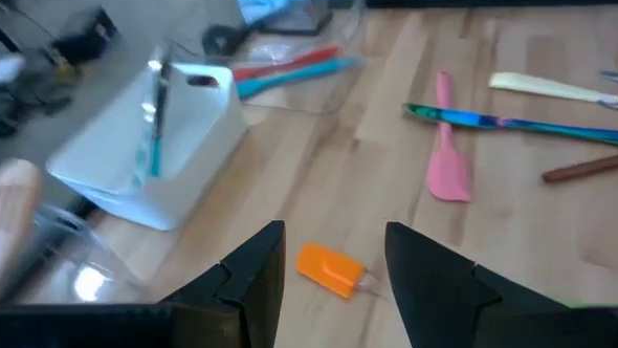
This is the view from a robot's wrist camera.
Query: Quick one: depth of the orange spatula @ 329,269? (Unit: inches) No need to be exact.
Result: About 12 inches.
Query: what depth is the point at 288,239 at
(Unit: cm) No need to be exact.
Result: That's 33 centimetres.
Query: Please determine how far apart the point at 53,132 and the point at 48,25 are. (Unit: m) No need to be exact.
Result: roughly 1.61 metres
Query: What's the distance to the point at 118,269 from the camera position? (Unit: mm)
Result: The camera is 346 millimetres from the point at 118,269.
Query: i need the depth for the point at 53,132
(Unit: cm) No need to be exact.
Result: Somewhere near 217 centimetres.
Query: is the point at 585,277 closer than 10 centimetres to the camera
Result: no
